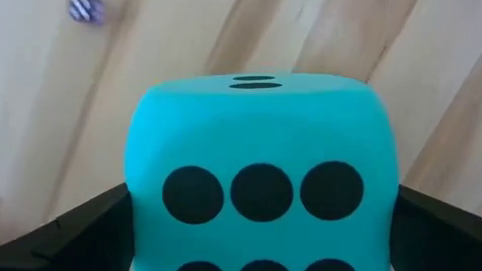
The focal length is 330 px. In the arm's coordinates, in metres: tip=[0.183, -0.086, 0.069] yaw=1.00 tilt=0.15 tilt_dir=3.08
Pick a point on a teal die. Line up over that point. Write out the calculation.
Teal die: pixel (261, 166)
Spot straight below the gripper: (260, 190)
Error right in the image ≈ 0.000 m
Error up in the image ≈ 0.015 m
Image right, in the arm's axes = (cos(yaw), sin(yaw)) = (cos(1.00), sin(1.00)) = (0.540, 0.841)
Image up, in the arm's axes = (-sin(yaw), cos(yaw)) = (-0.841, 0.540)
Move = error right · image right + error up · image up = 0.000 · (0.540, 0.841) + 0.015 · (-0.841, 0.540) = (-0.013, 0.008) m
Goal = tip + move = (0.183, -0.086) + (-0.013, 0.008) = (0.170, -0.078) m
Distance to move = √((-0.013)² + 0.008²) = 0.015 m
Lined up before the move (within 0.02 m)? 0.015 < 0.02, so yes
